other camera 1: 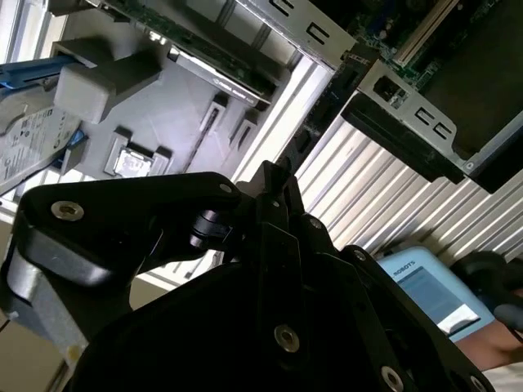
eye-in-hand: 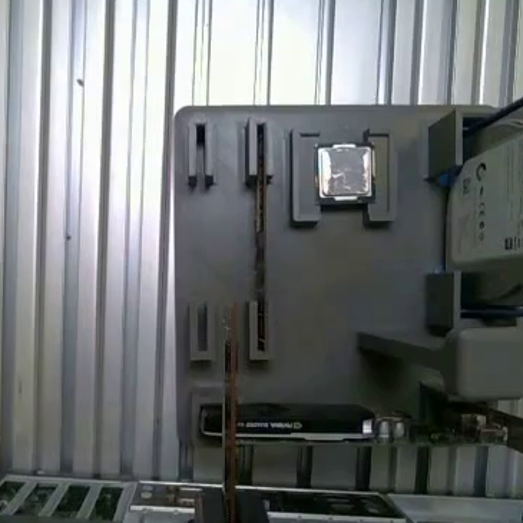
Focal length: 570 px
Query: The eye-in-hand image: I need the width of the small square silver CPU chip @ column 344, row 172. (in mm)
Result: 34 mm
